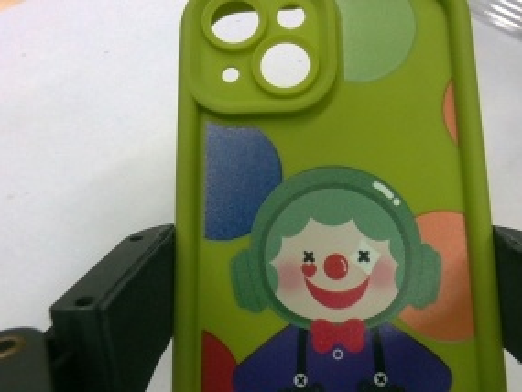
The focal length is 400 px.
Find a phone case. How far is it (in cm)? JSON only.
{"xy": [337, 334], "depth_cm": 8.4}
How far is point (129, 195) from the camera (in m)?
0.210
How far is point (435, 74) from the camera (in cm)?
9.1
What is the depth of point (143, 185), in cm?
21.3
